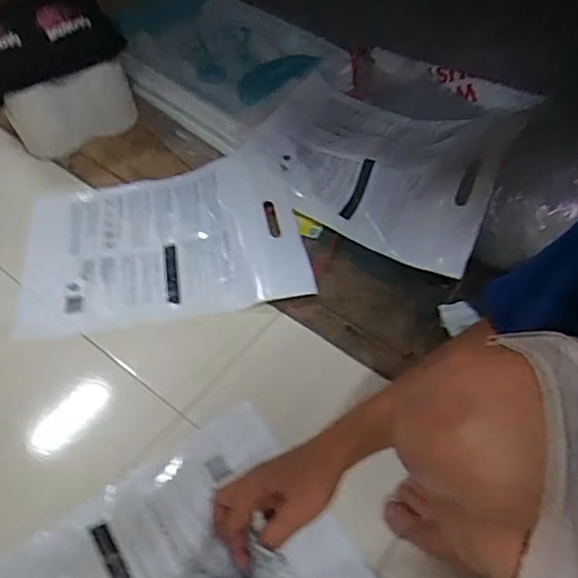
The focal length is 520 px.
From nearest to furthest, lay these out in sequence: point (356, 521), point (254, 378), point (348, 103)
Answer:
point (356, 521) → point (254, 378) → point (348, 103)

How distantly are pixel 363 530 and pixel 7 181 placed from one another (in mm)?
819

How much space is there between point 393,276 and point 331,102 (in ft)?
1.394

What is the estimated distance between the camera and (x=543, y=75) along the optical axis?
3.359 ft

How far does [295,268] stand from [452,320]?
251 mm

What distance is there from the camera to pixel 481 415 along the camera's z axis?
282 millimetres

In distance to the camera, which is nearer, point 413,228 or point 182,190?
point 413,228

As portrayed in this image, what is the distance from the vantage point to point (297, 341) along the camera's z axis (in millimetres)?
757

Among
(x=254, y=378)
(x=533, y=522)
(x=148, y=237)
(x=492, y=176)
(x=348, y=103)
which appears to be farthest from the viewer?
(x=348, y=103)

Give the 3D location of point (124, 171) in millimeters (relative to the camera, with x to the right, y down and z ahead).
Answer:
(-296, -212, 937)

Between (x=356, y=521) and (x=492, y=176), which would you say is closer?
(x=356, y=521)

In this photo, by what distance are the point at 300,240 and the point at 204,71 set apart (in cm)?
47.3

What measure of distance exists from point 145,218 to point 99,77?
0.274 meters

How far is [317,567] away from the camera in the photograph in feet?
1.938

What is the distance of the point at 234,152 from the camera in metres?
0.949

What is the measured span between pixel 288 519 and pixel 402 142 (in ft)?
2.312

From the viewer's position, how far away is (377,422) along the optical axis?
0.467 m

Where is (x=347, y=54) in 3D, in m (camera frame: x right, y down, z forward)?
(0.127, -0.509, 1.131)

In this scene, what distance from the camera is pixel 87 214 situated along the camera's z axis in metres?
0.899

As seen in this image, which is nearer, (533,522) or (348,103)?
(533,522)

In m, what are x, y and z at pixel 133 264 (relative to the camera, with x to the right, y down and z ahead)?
(-0.252, -0.039, 0.844)

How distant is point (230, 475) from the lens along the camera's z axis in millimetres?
632

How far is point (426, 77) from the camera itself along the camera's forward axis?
114.0cm
